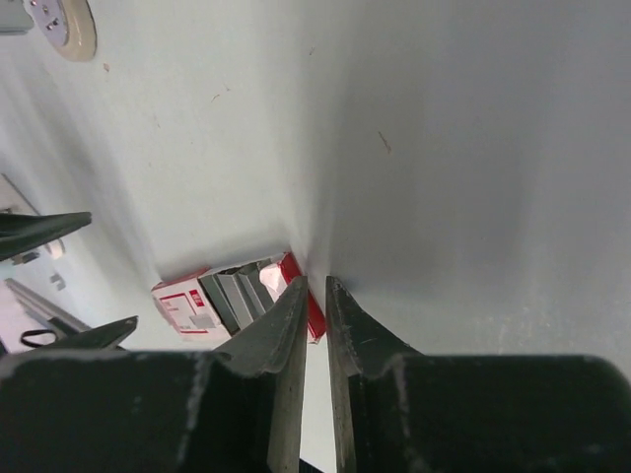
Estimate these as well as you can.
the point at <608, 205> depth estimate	3.3 inches.
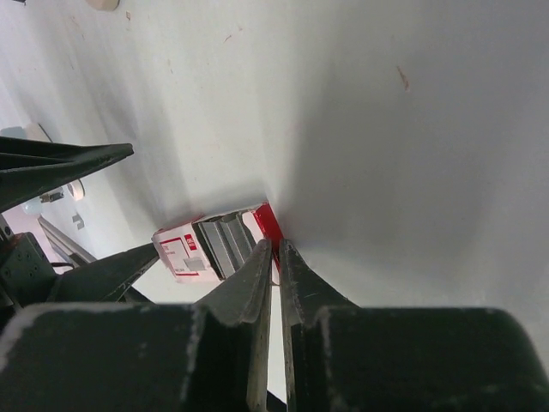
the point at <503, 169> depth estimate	3.2 inches.
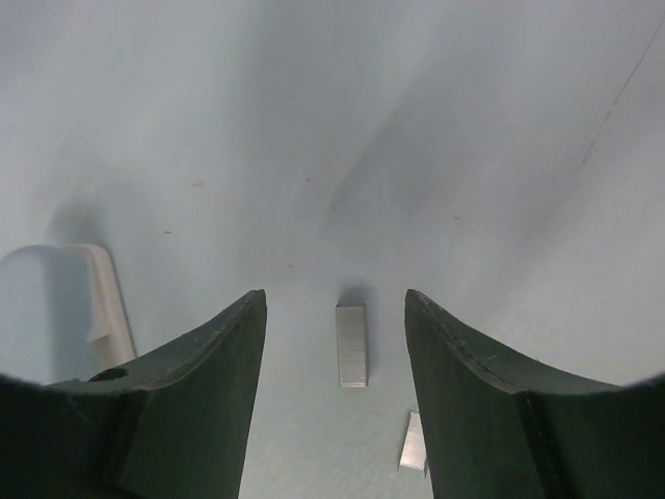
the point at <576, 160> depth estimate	6.5 inches.
